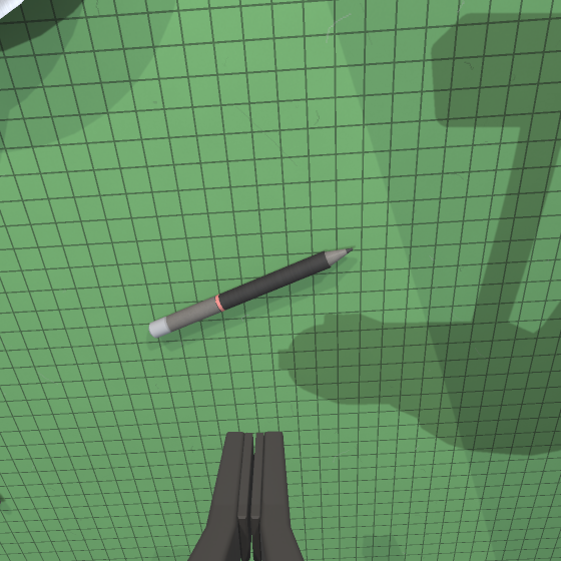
Along the camera's viewing axis, the pen seen at column 246, row 292 is 21.7 cm out.
Weighing the spot at pixel column 453, row 1 against the spot at pixel column 49, row 471 for camera distance, the nearer is the spot at pixel column 453, row 1.
The range offset of the spot at pixel column 34, row 179 beyond the spot at pixel column 315, row 7 is 2.9 cm.
In camera coordinates, the spot at pixel column 164, row 285 has a depth of 22.3 cm.
